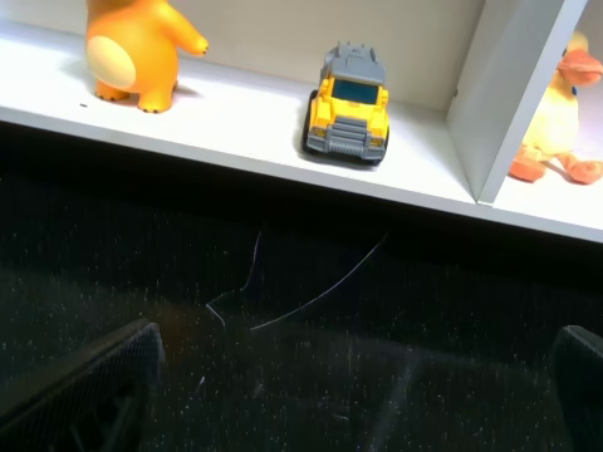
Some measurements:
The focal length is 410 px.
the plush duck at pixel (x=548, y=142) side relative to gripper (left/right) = Right.
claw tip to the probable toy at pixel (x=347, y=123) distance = 22.0 centimetres.
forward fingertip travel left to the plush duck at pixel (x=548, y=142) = 29.1 centimetres.
